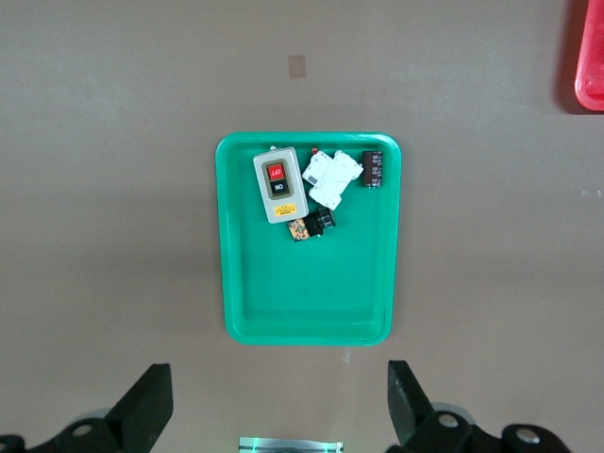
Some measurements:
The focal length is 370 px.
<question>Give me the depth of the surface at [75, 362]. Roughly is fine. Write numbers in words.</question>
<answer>Sixty-four centimetres</answer>
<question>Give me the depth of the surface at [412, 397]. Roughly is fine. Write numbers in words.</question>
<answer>Twelve centimetres</answer>
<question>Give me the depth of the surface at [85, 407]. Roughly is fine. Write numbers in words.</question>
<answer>Sixty-seven centimetres</answer>
